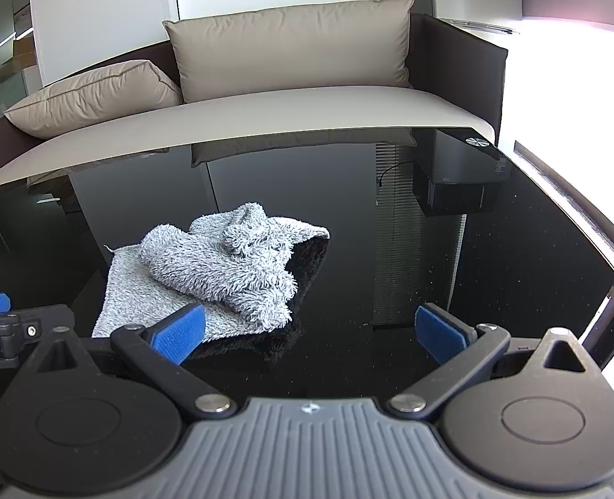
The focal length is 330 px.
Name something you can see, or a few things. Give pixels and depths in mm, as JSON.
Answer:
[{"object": "towel", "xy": [220, 272], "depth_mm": 205}]

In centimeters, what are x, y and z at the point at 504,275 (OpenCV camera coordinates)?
(15.2, 2.2, 22.3)

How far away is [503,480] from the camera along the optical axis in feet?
0.120

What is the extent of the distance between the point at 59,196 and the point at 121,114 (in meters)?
0.877

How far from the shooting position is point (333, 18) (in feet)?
3.202

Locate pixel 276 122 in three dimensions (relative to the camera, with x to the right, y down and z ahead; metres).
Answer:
(-0.072, -0.295, 0.729)

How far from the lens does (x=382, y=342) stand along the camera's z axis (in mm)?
193

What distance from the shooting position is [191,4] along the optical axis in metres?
1.195

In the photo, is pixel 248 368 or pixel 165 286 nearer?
pixel 248 368

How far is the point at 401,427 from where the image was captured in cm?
5.2

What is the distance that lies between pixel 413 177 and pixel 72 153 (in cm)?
96.3

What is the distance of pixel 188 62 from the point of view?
3.622 ft

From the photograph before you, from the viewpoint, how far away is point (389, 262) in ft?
0.828

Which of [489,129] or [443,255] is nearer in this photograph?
[443,255]

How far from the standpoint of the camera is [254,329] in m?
0.203

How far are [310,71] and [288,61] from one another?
8.8 cm

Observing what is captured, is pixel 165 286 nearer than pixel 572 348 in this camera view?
No
